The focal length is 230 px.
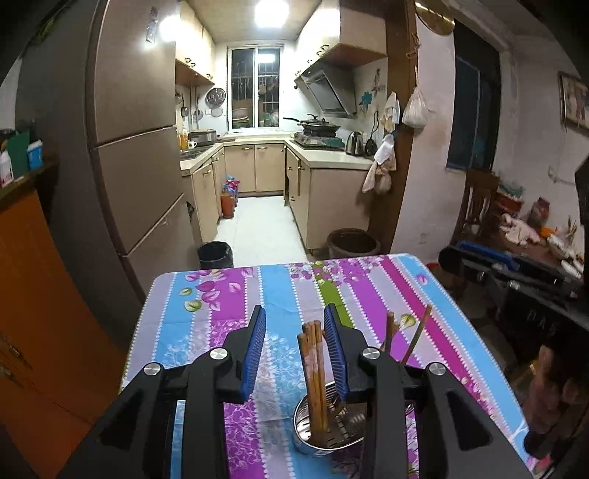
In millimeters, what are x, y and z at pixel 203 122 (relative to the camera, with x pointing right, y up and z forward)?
(-1290, 1842, 2685)

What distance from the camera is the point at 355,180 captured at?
1.553 metres

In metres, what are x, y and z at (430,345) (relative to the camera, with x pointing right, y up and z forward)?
(0.291, -0.201, 0.387)

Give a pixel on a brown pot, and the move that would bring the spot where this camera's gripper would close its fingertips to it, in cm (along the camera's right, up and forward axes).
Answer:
[352, 243], offset (45.3, 9.3, 158.7)

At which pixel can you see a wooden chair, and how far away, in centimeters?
[479,202], 141.8 centimeters

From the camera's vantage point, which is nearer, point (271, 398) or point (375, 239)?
point (271, 398)

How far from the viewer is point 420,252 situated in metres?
1.683

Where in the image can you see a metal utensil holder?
[304,443]

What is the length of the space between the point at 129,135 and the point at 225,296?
1.987 feet

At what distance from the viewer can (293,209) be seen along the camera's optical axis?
2.387 meters

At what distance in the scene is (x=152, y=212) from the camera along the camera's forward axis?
0.738 m

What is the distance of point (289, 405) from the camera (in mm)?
305

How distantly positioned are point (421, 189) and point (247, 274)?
1.357 metres

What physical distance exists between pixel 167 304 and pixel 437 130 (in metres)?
1.686

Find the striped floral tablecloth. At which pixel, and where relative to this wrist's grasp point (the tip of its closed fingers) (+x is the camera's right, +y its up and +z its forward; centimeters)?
[280,287], offset (-3.1, -5.3, 40.6)

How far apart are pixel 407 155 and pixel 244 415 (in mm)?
1491

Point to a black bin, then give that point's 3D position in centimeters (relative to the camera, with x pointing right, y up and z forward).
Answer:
[215,254], at (-55.9, -2.5, 156.9)

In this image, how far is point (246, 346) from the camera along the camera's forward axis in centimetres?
8.6

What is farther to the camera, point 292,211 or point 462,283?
point 292,211

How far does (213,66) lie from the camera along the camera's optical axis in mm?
2158

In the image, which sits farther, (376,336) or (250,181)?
(250,181)

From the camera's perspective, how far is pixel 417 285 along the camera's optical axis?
1.785 ft
